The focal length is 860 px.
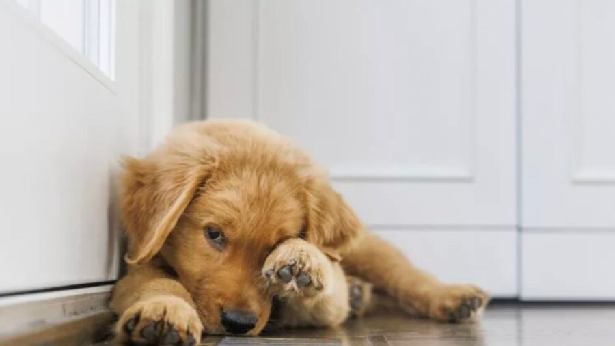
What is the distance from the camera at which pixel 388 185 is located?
131 inches

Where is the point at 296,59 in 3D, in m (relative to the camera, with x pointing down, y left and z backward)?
(-0.44, 0.04, -3.31)

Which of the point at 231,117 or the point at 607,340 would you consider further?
the point at 231,117

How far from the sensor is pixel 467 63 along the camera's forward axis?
3330 millimetres

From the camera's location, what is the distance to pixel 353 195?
130 inches

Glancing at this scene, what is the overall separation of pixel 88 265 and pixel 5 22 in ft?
2.26

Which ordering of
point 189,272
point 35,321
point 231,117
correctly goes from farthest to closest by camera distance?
point 231,117 → point 189,272 → point 35,321

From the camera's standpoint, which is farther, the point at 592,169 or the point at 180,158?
the point at 592,169

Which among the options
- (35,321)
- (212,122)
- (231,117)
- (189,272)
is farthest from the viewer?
(231,117)

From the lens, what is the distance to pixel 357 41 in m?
3.32

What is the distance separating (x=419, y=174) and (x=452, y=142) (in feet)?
0.58

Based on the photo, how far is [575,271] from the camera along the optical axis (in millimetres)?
3312

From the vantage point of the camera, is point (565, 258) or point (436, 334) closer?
point (436, 334)

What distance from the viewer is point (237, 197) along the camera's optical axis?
1.94m

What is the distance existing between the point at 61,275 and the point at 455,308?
1224 millimetres

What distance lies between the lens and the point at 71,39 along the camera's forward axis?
187 centimetres

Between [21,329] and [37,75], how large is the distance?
17.9 inches

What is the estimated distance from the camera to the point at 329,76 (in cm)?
331

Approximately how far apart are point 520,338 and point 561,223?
139cm

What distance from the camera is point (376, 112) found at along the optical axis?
3.33 meters

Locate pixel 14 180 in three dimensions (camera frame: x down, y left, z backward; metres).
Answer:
(0.01, 0.49, -1.42)

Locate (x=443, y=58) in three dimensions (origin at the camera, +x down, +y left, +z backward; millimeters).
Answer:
(-444, -526, -3330)

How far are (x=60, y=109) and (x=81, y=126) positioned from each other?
17 centimetres
